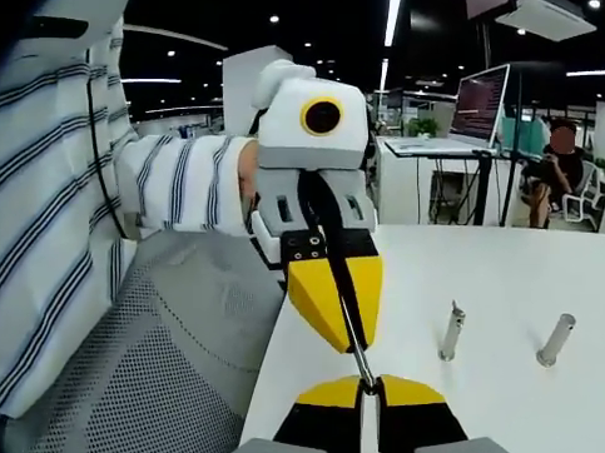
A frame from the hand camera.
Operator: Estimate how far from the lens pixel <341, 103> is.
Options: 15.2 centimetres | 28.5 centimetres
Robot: 15.2 centimetres
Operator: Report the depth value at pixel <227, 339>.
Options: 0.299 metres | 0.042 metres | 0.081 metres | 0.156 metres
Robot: 0.299 metres
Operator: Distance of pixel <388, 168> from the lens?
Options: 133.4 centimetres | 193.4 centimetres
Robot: 193.4 centimetres
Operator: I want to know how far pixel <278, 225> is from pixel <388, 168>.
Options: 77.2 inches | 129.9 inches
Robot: 77.2 inches
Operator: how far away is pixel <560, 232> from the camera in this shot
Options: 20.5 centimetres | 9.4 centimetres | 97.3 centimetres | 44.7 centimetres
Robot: 44.7 centimetres
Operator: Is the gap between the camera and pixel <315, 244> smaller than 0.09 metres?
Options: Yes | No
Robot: No
